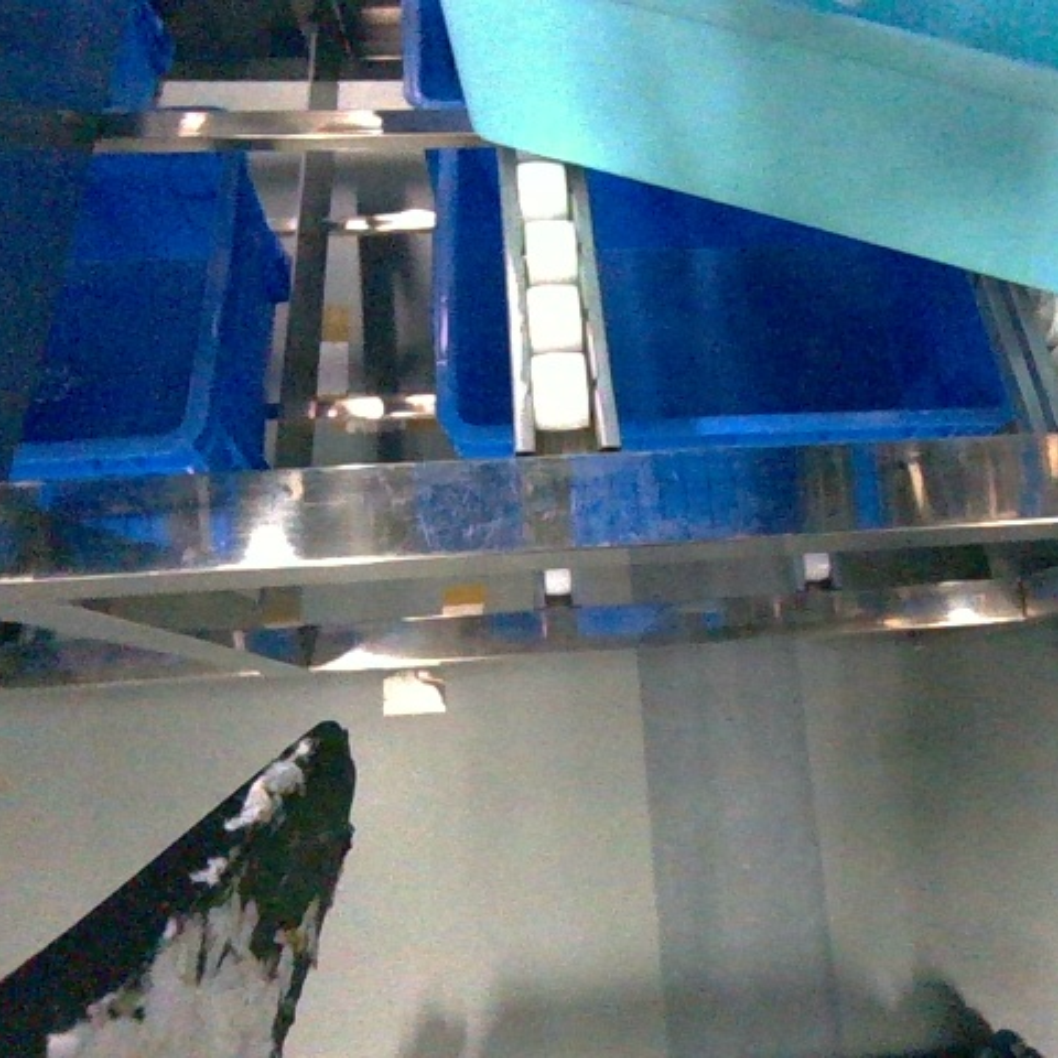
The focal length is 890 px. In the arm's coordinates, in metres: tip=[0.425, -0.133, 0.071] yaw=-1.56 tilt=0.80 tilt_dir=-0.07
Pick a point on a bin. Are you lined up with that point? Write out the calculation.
Bin: pixel (873, 113)
Spot straight below the gripper: (635, 769)
Error right in the picture ≈ 0.092 m
Error up in the picture ≈ 0.234 m
Picture right, in the arm's axes = (cos(yaw), sin(yaw)) = (cos(-1.56), sin(-1.56)) = (0.011, -1.000)
Picture up, in the arm's axes = (-sin(yaw), cos(yaw)) = (1.000, 0.011)
Move = error right × picture right + error up × picture up = 0.092 × (0.011, -1.000) + 0.234 × (1.000, 0.011) = (0.235, -0.089) m
Goal = tip + move = (0.425, -0.133) + (0.235, -0.089) = (0.660, -0.222) m
Distance to move = √(0.235² + (-0.089)²) = 0.251 m
Lined up (within 0.02 m)? 0.251 ≥ 0.02, so no
